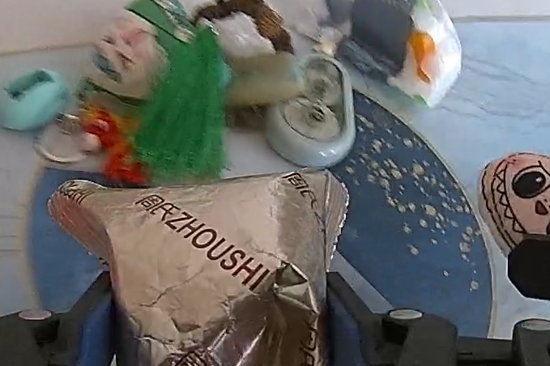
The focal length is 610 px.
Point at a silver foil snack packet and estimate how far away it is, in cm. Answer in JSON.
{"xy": [215, 267], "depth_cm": 12.8}
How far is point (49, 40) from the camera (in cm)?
34.7
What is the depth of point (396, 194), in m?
0.329
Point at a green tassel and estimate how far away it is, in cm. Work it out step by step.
Pixel: (183, 121)
Edge pixels: (147, 103), (223, 103)
Size in the image = 223 - 147 = 76 px
Actual size ≈ 3.7 cm
Distance from the camera = focal length × actual size / size in the image = 610 × 3.7 / 76 = 29.7 cm
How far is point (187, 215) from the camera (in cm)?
13.6
